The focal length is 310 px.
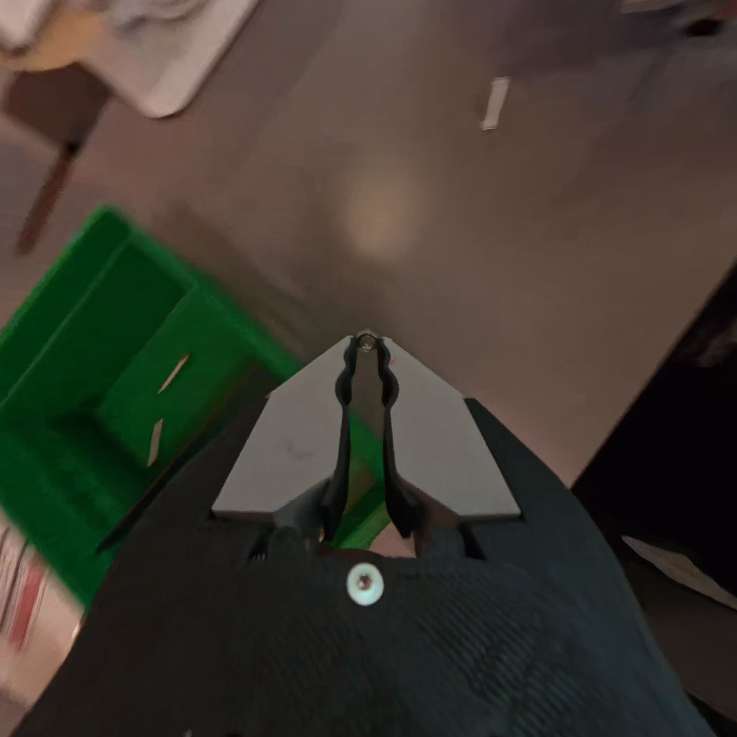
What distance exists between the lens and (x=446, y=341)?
0.898ft

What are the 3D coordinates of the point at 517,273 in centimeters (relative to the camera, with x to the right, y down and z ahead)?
(12.7, -8.1, 26.4)

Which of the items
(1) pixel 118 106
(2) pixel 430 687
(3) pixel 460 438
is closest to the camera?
(2) pixel 430 687

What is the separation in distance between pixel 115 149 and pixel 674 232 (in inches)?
20.49

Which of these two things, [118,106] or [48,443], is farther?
[118,106]

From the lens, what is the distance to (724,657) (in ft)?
0.996

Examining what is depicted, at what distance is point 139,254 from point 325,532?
268 mm

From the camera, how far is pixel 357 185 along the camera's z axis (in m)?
0.282

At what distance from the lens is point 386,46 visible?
0.907ft

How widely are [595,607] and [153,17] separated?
522 mm

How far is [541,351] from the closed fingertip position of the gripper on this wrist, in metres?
0.184

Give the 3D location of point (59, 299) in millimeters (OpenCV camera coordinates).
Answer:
(-226, -51, 226)

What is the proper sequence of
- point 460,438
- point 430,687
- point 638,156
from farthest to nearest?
point 638,156 > point 460,438 > point 430,687

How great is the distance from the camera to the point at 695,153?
0.799ft

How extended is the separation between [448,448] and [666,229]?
1.004 ft

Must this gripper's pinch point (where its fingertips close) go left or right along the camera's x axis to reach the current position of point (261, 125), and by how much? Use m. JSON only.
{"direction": "left", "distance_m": 0.101}

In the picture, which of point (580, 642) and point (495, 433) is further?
point (495, 433)

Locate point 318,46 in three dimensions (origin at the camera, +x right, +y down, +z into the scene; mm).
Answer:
(-46, -297, 285)

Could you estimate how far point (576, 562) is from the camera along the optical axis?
5.6 centimetres

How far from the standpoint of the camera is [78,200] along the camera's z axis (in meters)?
0.323

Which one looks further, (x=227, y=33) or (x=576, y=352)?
(x=227, y=33)

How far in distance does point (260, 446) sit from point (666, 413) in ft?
1.526

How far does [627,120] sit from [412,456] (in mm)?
345

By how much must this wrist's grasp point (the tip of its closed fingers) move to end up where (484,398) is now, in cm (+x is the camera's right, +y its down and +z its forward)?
(10.2, 4.0, 11.7)

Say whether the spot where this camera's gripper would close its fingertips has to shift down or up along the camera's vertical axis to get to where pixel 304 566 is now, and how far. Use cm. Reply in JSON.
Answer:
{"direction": "down", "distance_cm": 4.8}

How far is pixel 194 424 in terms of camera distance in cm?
30.5

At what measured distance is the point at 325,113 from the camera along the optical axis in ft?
0.936
